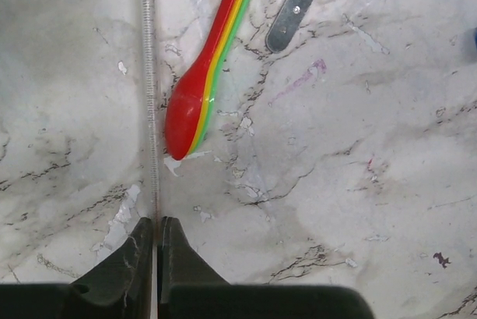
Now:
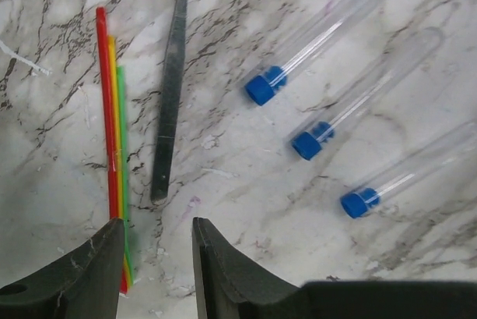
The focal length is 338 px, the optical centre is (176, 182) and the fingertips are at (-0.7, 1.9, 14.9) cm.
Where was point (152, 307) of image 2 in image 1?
[200, 203]
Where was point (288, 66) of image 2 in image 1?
out of view
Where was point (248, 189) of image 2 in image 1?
[391, 79]
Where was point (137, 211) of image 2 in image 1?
[241, 51]
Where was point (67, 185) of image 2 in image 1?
out of view
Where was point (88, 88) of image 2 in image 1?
out of view
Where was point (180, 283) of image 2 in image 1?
[250, 182]
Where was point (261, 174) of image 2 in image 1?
[416, 63]
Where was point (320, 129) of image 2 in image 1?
out of view
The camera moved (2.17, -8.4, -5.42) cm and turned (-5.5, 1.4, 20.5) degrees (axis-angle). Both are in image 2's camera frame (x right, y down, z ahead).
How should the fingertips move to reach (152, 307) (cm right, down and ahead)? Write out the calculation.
Match in image 1: (200, 203)
Lens distortion: small
Without the rotation = (200, 203) rotated by (5.5, -1.4, -20.5) degrees = (192, 163)
Parallax in y = 163 - 307 = -144 px
Pixels from centre = 163 - 182 = -19 px
Depth = (focal length * move down - pixels from centre * move ahead) / parallax = (338 * (-8.4) - (-19) * (-5.42)) / (-144) = (-2839.2 - 102.98) / (-144) = -2942.18 / (-144) = 20.4 cm
Right of the camera = (x - centre x) * depth / focal length = (152 - 176) * 20.4 / 338 = -1.4 cm
Down from the camera = (y - centre y) * depth / focal length = (307 - 182) * 20.4 / 338 = 7.5 cm
Offset = (right, down, depth) - fingertips = (-1.4, 7.5, 20.4) - (-0.7, 1.9, 14.9) = (-0.7, 5.6, 5.5) cm
Between the fingers? no
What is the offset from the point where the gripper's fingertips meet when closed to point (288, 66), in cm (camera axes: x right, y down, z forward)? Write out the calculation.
Match in image 1: out of view, so can't triangulate
Depth by eye ≈ 16.3 cm
Right of the camera = (x - centre x) * depth / focal length = (288 - 176) * 16.3 / 338 = 5.4 cm
Down from the camera = (y - centre y) * depth / focal length = (66 - 182) * 16.3 / 338 = -5.6 cm
Offset = (right, down, depth) - fingertips = (5.4, -5.6, 16.3) - (-0.7, 1.9, 14.9) = (6.1, -7.5, 1.4) cm
Between the fingers? no
